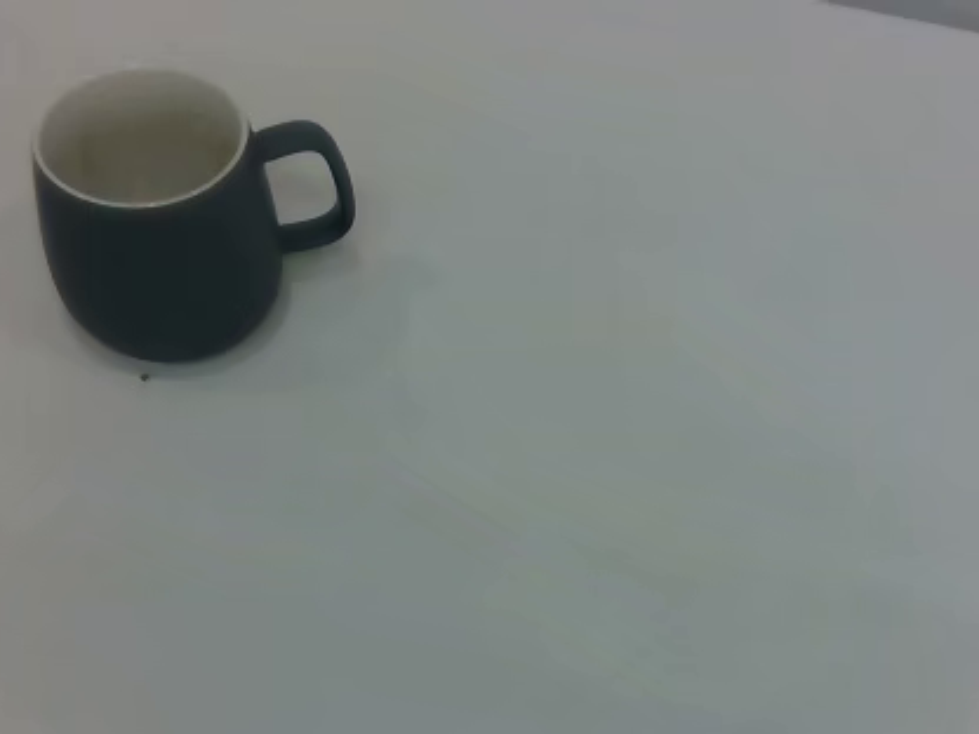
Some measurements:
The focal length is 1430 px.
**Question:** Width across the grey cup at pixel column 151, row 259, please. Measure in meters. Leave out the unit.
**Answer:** 0.109

